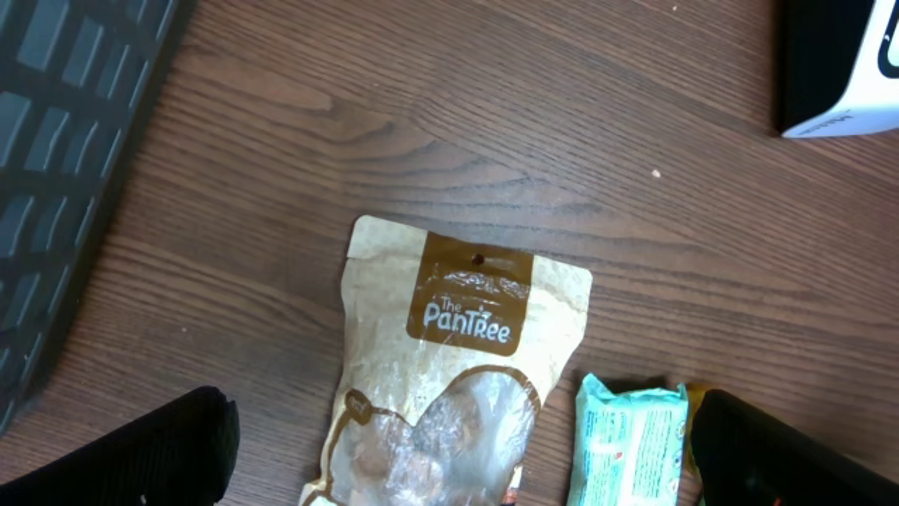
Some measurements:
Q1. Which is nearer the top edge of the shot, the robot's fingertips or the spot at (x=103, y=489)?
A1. the robot's fingertips

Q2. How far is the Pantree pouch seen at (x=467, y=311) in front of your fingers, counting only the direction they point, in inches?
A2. 6.2 in

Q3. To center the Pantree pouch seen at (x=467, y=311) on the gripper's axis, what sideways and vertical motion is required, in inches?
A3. right by 0.4 in, down by 3.0 in

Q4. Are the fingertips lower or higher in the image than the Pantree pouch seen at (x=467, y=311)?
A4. lower

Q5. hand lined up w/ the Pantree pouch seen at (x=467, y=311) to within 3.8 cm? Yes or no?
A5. no

